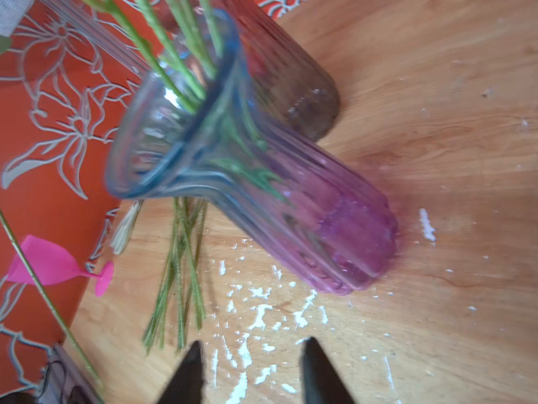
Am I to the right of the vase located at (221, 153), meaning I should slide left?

Yes

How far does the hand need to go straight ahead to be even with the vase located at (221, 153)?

Depth-wise, along the approach, the vase located at (221, 153) lies in front of the fingers by 5.6 cm.

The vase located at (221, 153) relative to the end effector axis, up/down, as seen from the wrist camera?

Relative to where the jaws point in the wrist view, the vase located at (221, 153) is 4.7 cm up.

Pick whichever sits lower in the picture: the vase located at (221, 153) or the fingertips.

The fingertips are lower in the picture.

